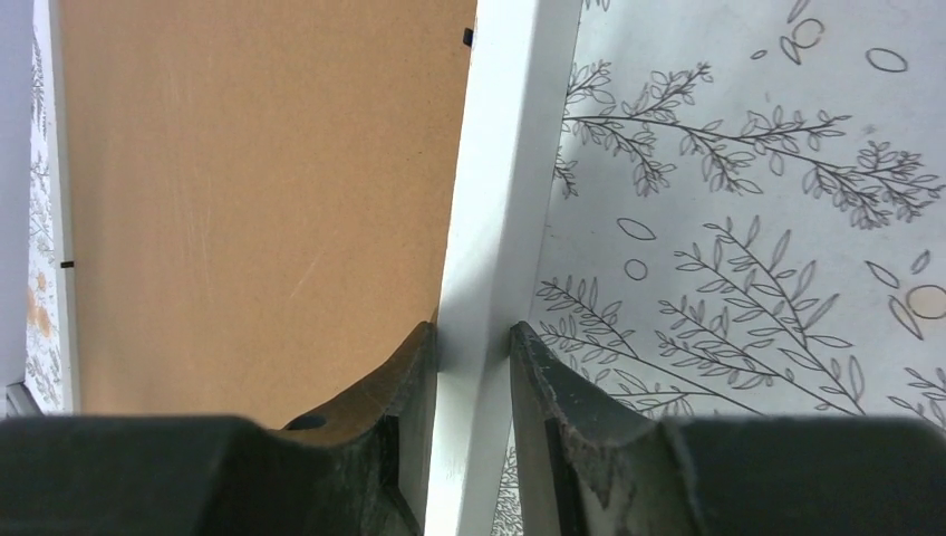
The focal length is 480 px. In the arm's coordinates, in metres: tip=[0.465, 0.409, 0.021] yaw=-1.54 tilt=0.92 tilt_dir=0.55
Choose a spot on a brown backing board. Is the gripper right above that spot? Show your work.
Brown backing board: at (264, 114)
Going straight down, the gripper lands at: (474, 332)
Error right in the picture ~ -0.108 m
Error up in the picture ~ 0.079 m
Picture right, in the arm's axes = (cos(yaw), sin(yaw)) = (cos(-1.54), sin(-1.54)) = (0.031, -1.000)
Picture up, in the arm's axes = (-sin(yaw), cos(yaw)) = (1.000, 0.031)
Move = error right * picture right + error up * picture up = -0.108 * (0.031, -1.000) + 0.079 * (1.000, 0.031) = (0.076, 0.110) m
Goal = tip + move = (0.465, 0.409) + (0.076, 0.110) = (0.541, 0.519) m
Distance to move = sqrt(0.076**2 + 0.110**2) = 0.134 m
Lined up (within 0.02 m)? 0.134 >= 0.02, so no
